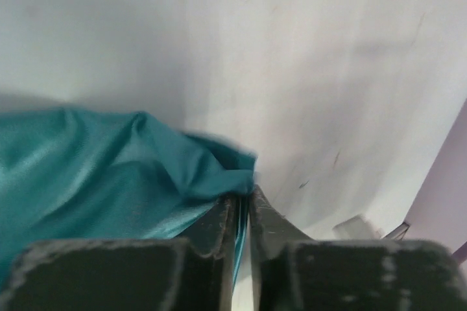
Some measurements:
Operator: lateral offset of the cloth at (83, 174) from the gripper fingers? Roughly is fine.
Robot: Left: 76 mm
